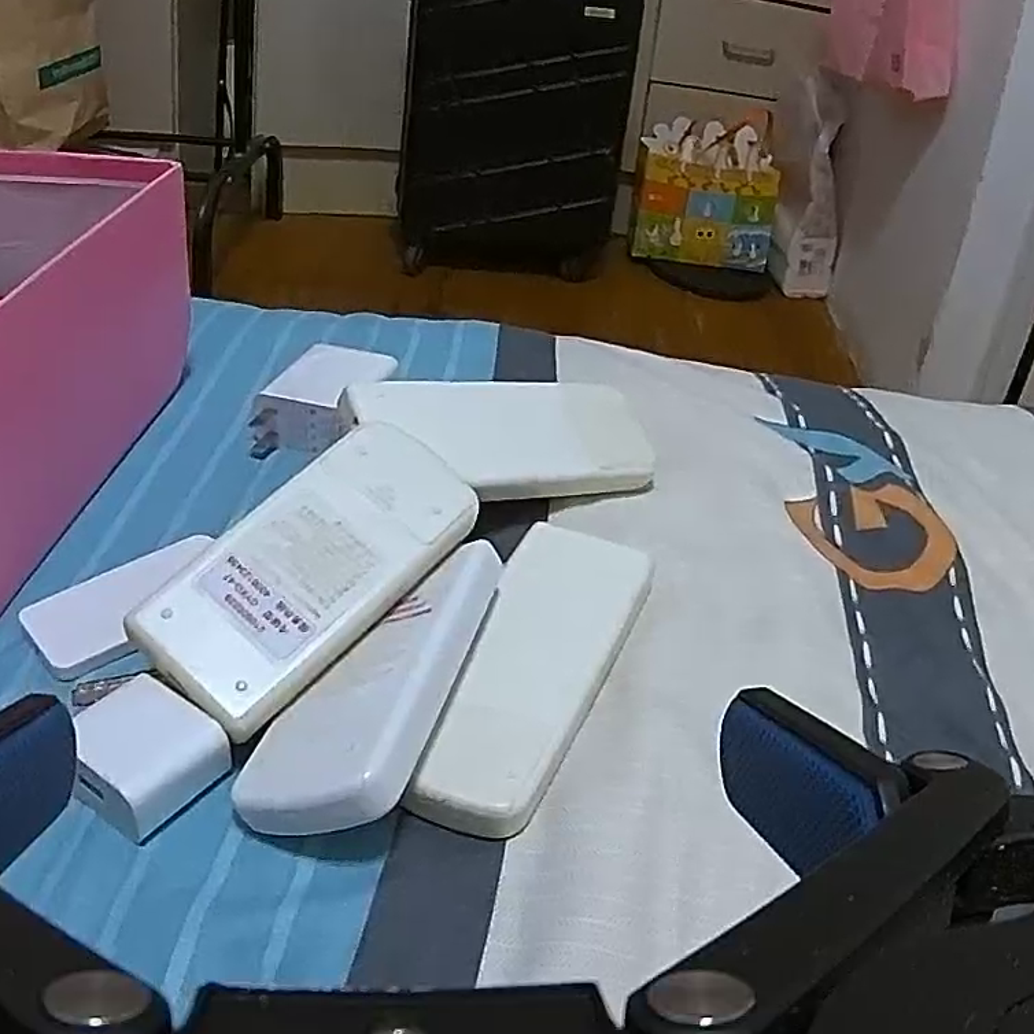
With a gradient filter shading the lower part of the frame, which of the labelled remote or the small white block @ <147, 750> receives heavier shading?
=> the small white block
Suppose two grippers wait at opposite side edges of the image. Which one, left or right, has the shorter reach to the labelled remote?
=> left
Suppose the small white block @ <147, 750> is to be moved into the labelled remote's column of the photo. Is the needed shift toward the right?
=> yes
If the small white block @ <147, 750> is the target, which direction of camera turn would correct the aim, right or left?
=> left
